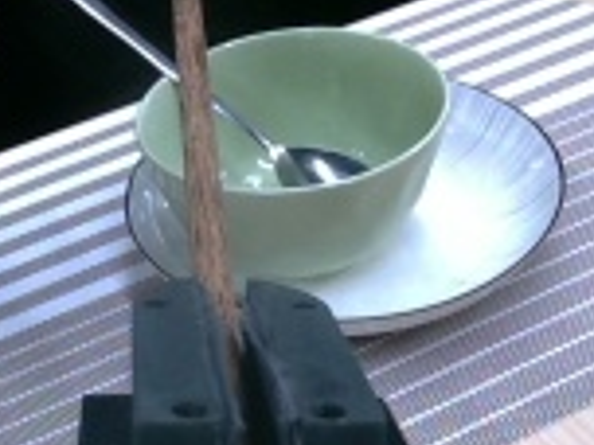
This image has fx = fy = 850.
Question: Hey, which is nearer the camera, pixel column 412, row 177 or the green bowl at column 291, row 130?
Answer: Pixel column 412, row 177.

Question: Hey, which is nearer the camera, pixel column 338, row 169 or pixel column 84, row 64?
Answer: Pixel column 338, row 169.

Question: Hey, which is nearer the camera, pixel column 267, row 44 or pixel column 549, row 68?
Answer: Pixel column 267, row 44.

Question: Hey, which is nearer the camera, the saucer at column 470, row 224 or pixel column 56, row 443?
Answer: Pixel column 56, row 443.

